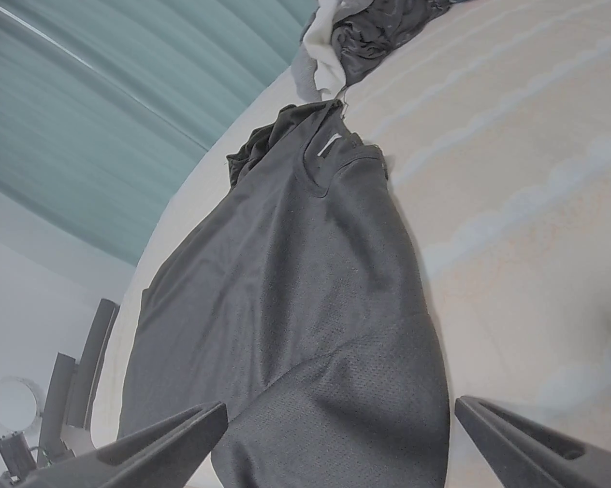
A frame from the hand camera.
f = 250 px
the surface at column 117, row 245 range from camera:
89in.
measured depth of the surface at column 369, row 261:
5in.
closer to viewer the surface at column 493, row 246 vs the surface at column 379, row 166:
The surface at column 493, row 246.
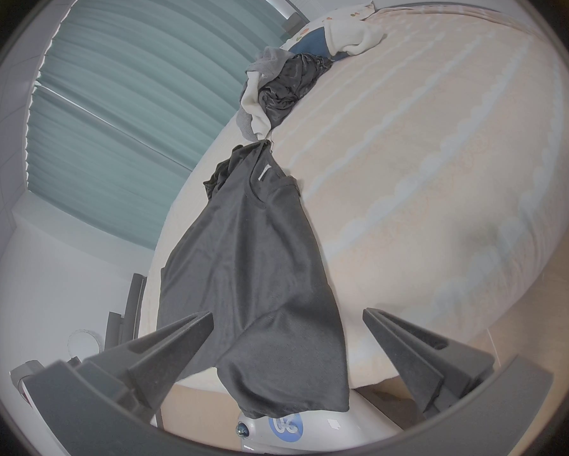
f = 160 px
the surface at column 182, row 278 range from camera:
14in.
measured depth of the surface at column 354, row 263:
5in.
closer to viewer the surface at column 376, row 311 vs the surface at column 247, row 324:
The surface at column 376, row 311.
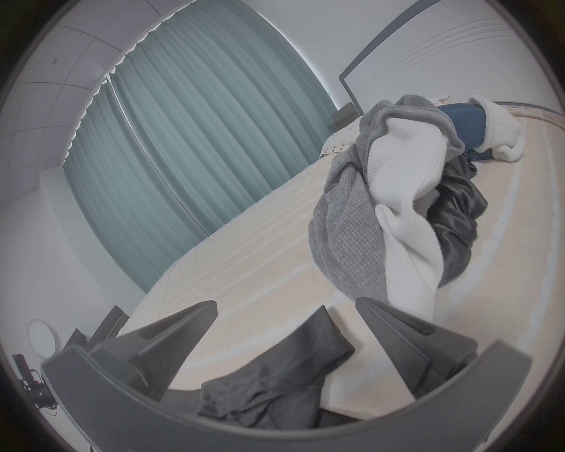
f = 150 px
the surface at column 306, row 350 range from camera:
4in.
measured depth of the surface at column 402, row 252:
3in.
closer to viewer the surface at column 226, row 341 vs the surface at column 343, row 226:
The surface at column 343, row 226.
